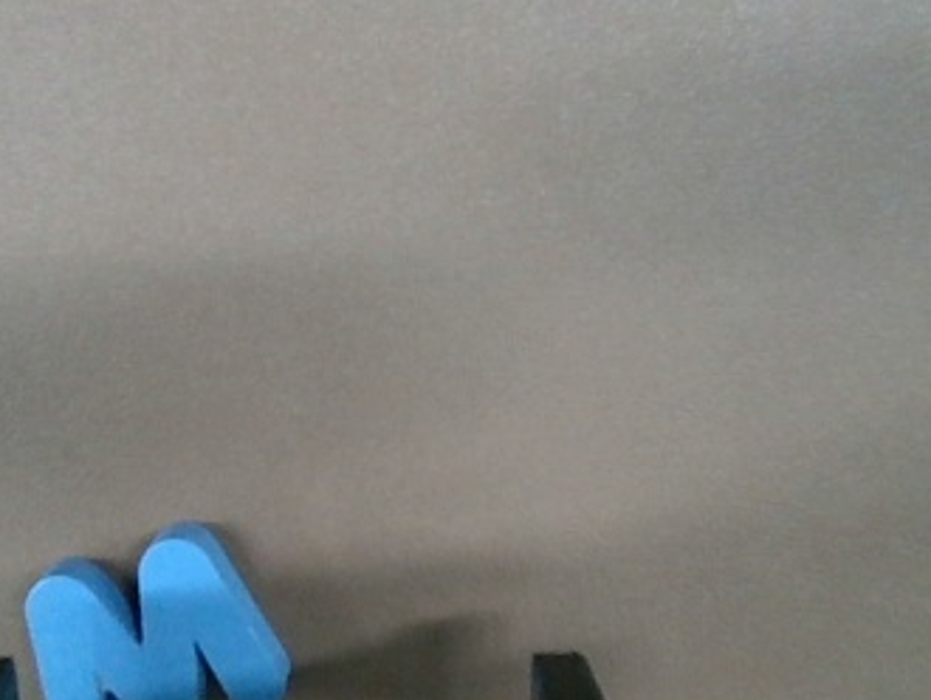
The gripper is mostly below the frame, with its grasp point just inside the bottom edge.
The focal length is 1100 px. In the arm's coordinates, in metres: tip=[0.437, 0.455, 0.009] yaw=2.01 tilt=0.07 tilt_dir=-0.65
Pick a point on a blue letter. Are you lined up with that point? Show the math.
Blue letter: at (100, 659)
Going straight down, the gripper lands at: (280, 670)
Error right in the picture ≈ -0.028 m
Error up in the picture ≈ 0.002 m
Picture right, in the arm's axes = (cos(yaw), sin(yaw)) = (cos(2.01), sin(2.01)) = (-0.425, 0.905)
Picture up, in the arm's axes = (-sin(yaw), cos(yaw)) = (-0.905, -0.425)
Move = error right × picture right + error up × picture up = -0.028 × (-0.425, 0.905) + 0.002 × (-0.905, -0.425) = (0.010, -0.026) m
New position = tip + move = (0.437, 0.455) + (0.010, -0.026) = (0.447, 0.429) m
Length of the move = √(0.010² + (-0.026)²) = 0.028 m
Lined up (within 0.02 m)? 0.028 ≥ 0.02, so no
